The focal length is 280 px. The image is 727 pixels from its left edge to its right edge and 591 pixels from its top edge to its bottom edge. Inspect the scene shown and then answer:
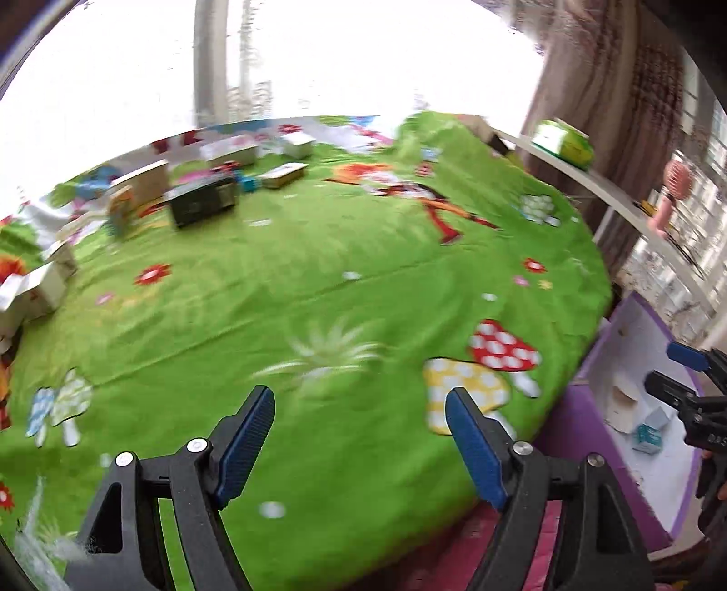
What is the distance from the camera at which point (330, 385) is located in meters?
0.16

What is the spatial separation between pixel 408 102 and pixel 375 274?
1.790 feet

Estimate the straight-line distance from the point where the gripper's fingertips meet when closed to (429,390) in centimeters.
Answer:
5.8

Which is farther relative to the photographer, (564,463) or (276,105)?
(276,105)

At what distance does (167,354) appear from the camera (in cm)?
16.0

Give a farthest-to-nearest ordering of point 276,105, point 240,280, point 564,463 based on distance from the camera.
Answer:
point 276,105 > point 240,280 > point 564,463

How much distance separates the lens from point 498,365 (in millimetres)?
183

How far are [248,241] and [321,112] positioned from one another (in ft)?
1.50

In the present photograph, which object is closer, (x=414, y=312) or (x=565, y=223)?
(x=414, y=312)

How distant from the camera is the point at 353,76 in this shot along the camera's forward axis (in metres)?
0.46

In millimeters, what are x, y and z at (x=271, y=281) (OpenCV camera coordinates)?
(-71, -27, 216)

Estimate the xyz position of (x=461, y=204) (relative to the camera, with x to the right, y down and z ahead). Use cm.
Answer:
(14.5, -15.7, 35.9)

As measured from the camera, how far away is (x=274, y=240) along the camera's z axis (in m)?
0.25

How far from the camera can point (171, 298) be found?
0.19m

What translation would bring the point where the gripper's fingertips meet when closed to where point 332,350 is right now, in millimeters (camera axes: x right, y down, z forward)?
(-17, -12, 48)

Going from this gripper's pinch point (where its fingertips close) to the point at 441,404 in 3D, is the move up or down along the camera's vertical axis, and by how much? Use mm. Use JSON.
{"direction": "down", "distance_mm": 20}

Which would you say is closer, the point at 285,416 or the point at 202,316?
the point at 285,416

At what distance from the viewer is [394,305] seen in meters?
0.21

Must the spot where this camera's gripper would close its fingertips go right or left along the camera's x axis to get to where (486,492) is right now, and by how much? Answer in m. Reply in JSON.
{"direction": "right", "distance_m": 0.037}

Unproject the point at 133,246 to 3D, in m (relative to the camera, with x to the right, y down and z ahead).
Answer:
(-0.263, -0.080, 0.241)

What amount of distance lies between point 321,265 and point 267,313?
0.218 ft

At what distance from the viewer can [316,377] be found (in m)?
0.17

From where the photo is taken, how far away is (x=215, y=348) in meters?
0.17

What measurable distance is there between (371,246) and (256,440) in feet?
0.69

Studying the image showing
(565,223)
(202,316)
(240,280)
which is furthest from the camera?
(565,223)

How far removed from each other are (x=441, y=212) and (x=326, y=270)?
7.47 inches

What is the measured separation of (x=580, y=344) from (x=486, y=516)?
0.558 ft
